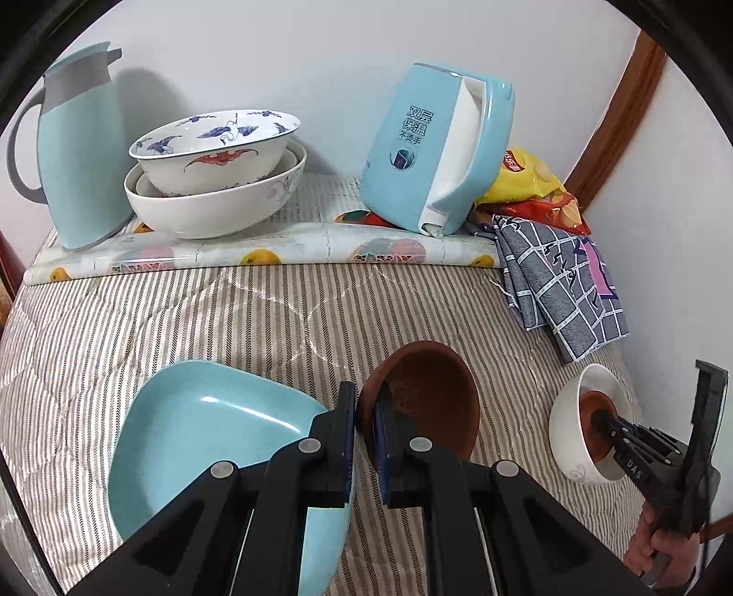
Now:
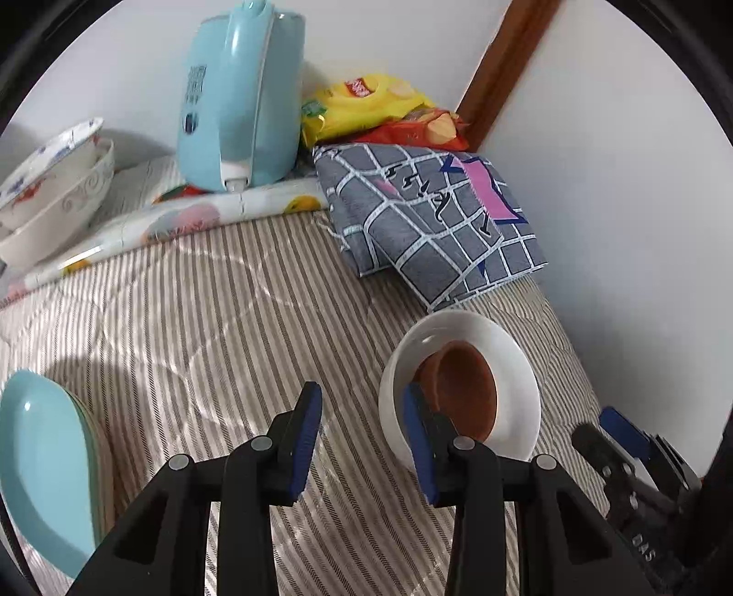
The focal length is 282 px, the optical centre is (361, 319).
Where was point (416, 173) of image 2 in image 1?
[560, 252]
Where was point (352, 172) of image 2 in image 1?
[531, 247]
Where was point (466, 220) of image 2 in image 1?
[584, 294]
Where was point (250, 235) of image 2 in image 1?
[444, 278]
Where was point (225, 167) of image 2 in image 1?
[429, 212]
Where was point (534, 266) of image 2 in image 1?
[621, 335]
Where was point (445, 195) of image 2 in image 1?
[574, 272]
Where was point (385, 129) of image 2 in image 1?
[528, 204]
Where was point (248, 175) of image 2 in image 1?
[442, 224]
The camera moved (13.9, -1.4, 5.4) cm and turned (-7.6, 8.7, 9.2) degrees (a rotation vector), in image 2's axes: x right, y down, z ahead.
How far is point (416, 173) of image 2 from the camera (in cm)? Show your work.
Same point in image 1: (560, 252)
Lens distortion: too large to triangulate
Depth: about 26.3 cm
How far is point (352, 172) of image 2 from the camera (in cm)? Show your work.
Same point in image 1: (531, 247)
Lens distortion: too large to triangulate
Depth: about 22.2 cm
